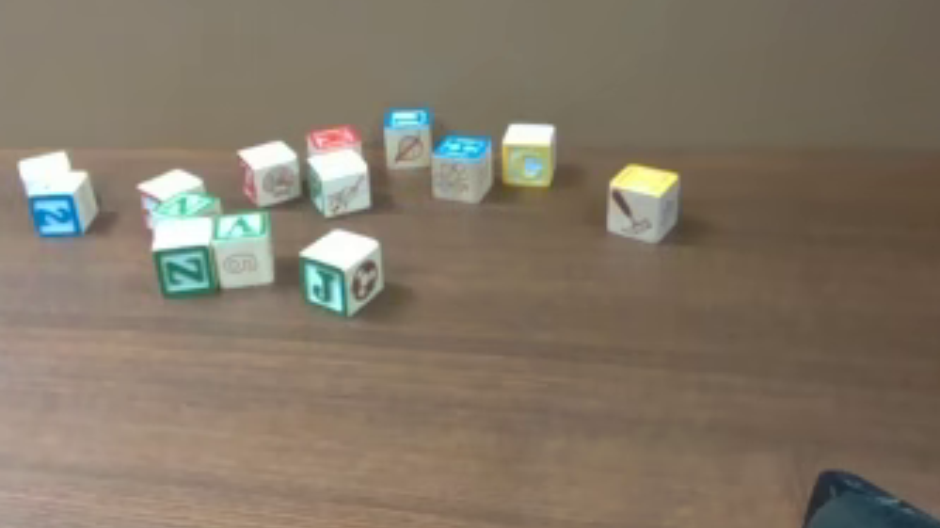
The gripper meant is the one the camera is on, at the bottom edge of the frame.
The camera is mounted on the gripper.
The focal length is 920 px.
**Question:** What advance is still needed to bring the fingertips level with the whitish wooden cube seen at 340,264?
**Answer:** 32.5 centimetres

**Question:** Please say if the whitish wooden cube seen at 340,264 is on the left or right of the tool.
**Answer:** left

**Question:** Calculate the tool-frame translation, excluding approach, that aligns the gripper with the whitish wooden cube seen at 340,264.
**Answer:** 1.1 centimetres left, 15.7 centimetres down

